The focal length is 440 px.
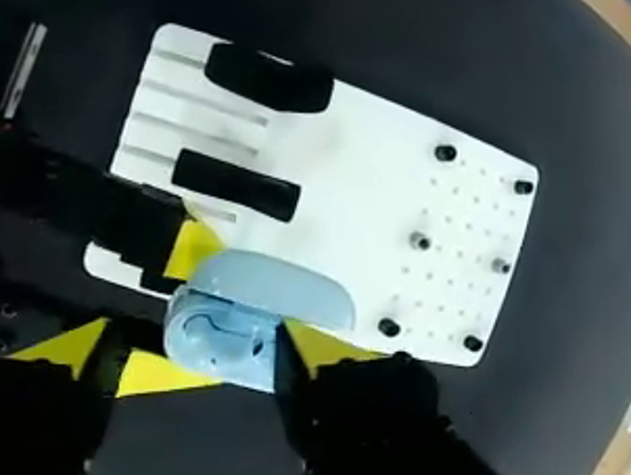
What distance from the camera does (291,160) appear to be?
260 millimetres

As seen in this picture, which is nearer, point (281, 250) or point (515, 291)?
point (281, 250)

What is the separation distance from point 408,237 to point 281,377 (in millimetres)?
199

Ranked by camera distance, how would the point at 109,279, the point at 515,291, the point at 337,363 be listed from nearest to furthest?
the point at 337,363 < the point at 109,279 < the point at 515,291

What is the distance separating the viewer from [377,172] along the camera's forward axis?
278 mm

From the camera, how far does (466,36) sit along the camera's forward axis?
291mm

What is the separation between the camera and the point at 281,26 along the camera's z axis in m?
0.252

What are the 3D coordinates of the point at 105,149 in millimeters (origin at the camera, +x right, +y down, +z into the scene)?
(-122, -50, 235)

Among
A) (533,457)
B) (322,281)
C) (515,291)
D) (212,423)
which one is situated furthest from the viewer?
(533,457)

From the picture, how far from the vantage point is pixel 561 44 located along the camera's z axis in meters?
0.320

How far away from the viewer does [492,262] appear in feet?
1.041

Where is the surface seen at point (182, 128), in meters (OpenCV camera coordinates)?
(-0.075, -0.062, 0.238)

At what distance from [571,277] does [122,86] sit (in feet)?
1.301

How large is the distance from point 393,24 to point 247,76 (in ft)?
0.398

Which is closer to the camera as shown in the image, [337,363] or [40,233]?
[337,363]

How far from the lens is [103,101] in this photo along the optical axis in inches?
9.02

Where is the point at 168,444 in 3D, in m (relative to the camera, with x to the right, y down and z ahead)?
(-0.095, 0.151, 0.279)

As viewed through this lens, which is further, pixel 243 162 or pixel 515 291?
pixel 515 291

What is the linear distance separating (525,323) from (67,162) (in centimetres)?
36.3

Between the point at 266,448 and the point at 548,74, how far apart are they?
1.194 ft

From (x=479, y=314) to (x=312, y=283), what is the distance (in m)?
0.245

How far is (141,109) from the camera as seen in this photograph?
9.01 inches

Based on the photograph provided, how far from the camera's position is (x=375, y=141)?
0.274 m
